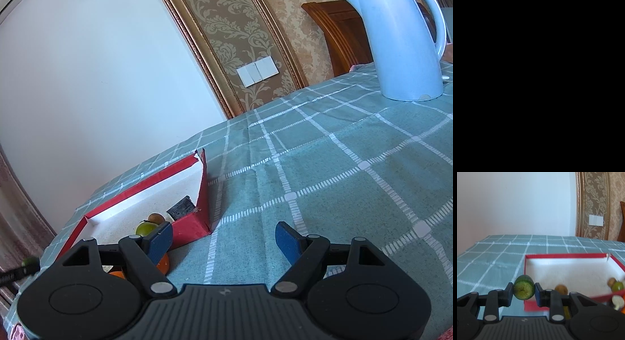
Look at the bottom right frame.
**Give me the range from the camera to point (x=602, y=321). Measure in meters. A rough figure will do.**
0.05 m

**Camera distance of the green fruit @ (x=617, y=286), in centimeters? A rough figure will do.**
23 cm

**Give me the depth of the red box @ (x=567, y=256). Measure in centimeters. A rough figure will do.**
37 cm

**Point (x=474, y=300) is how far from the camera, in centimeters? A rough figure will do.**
7 cm

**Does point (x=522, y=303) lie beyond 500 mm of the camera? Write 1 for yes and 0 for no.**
0

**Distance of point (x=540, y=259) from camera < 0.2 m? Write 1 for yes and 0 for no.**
0

